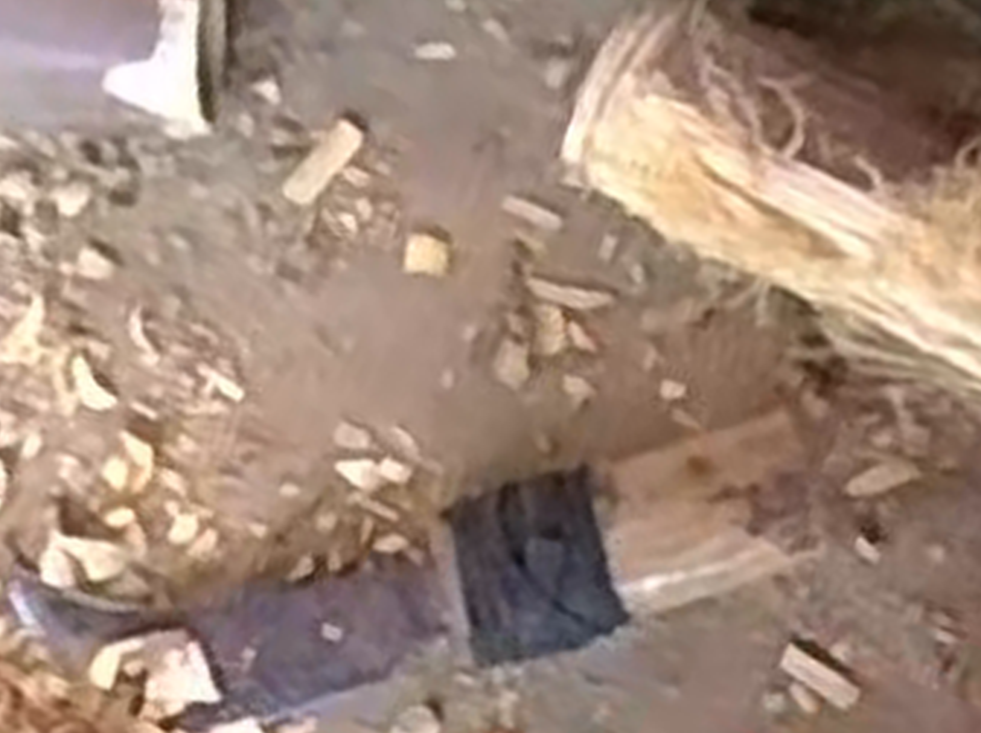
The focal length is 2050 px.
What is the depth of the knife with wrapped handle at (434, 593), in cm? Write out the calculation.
Opposite edges: (29, 634), (817, 457)
Real size ≈ 23.8 cm
Size in the image = √((817 - 29)² + (634 - 457)²) = 808 px
Depth = focal length · real size / size in the image = 2050 · 23.8 / 808 = 60.4 cm
